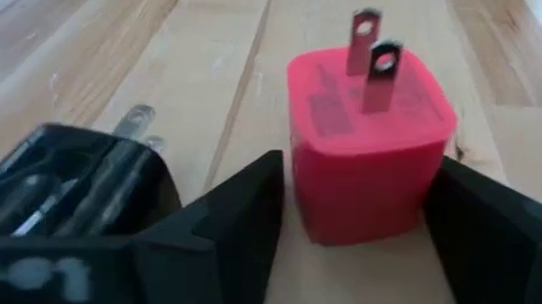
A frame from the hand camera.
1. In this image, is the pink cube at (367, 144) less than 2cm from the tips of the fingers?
no
